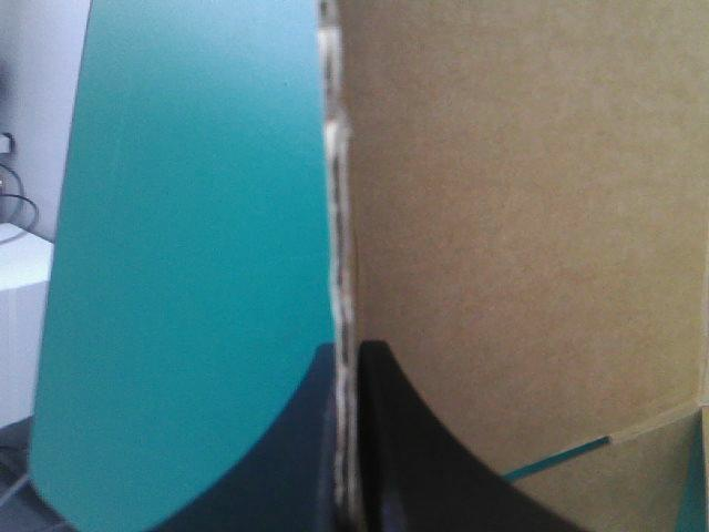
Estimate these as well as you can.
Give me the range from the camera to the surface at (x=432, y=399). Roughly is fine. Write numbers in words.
Seventeen centimetres.
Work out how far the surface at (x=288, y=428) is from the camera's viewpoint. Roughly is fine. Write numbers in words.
Eight centimetres.
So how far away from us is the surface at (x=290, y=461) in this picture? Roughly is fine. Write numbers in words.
Seven centimetres.
